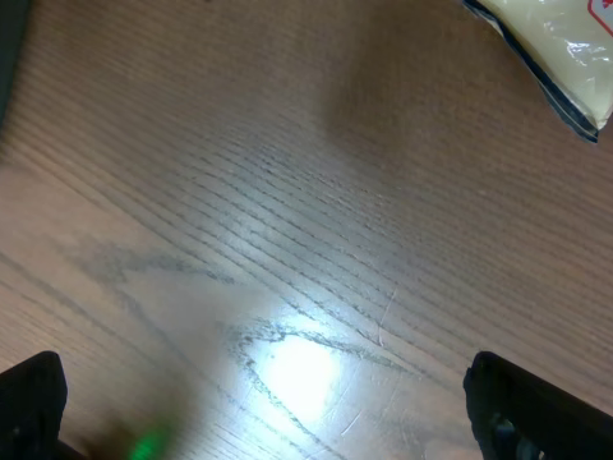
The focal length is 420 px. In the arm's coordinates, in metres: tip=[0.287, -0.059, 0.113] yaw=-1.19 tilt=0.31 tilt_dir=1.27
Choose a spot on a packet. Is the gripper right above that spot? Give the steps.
Packet: at (588, 44)
Going straight down, the gripper lands at: (318, 234)
Offset right in the image ≈ 0.088 m
Offset up in the image ≈ 0.082 m
Image right, in the arm's axes = (cos(yaw), sin(yaw)) = (cos(-1.19), sin(-1.19)) = (0.372, -0.928)
Image up, in the arm's axes = (-sin(yaw), cos(yaw)) = (0.928, 0.372)
Move = offset right × image right + offset up × image up = 0.088 × (0.372, -0.928) + 0.082 × (0.928, 0.372) = (0.109, -0.051) m
Goal = tip + move = (0.287, -0.059) + (0.109, -0.051) = (0.396, -0.110) m
Distance to move = √(0.109² + (-0.051)²) = 0.120 m
Lined up (within 0.02 m)? 0.120 ≥ 0.02, so no
